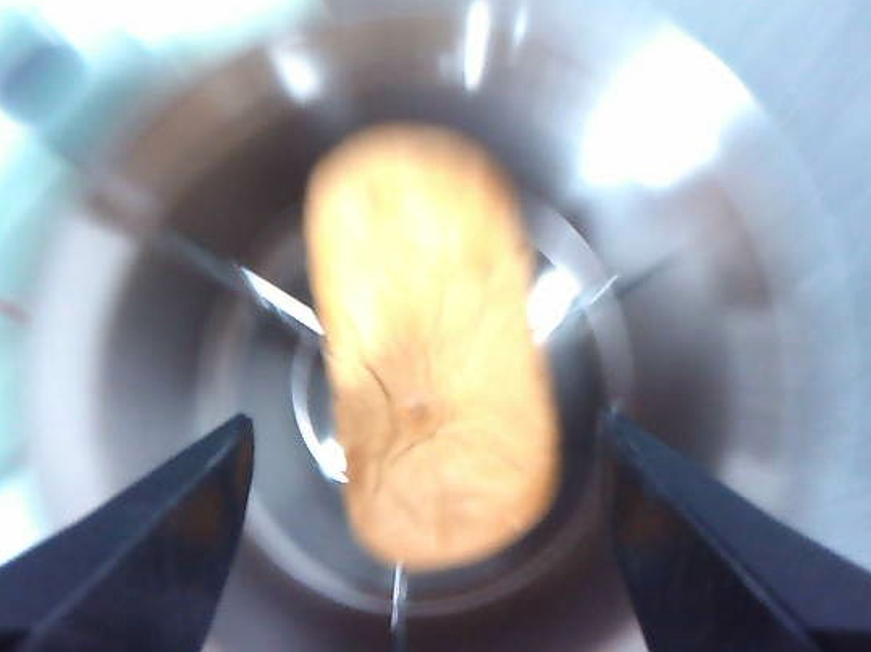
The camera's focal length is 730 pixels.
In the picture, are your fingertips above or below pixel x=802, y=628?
Above
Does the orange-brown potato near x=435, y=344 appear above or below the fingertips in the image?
Above
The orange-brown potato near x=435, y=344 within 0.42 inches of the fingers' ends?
No
